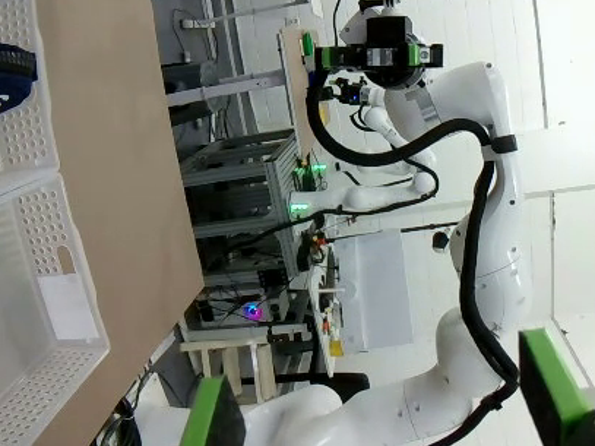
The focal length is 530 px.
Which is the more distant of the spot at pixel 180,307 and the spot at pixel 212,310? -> The spot at pixel 212,310.
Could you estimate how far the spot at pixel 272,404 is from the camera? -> Approx. 91.6 centimeters.
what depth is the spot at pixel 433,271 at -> Approx. 407.0 centimeters.
